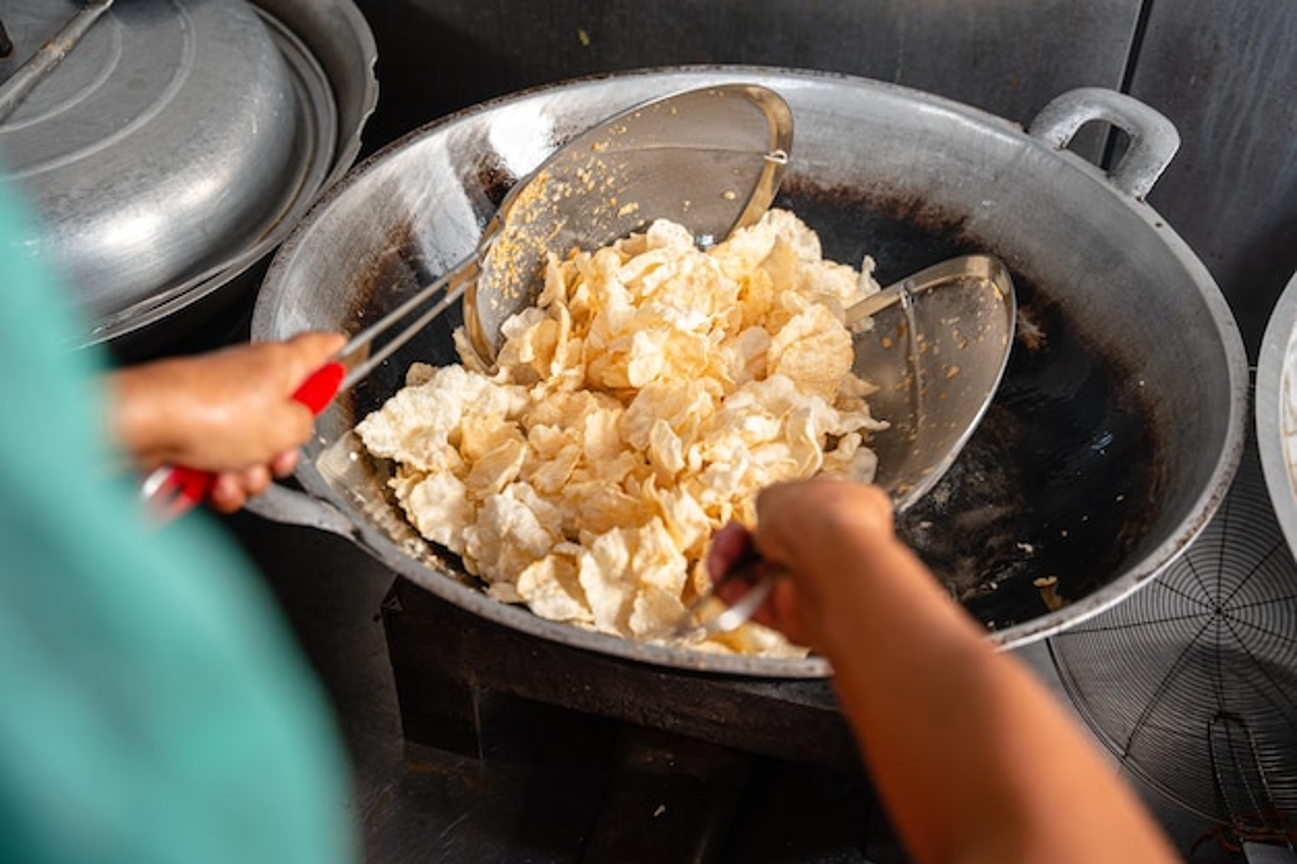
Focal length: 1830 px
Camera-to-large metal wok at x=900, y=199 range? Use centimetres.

115.5

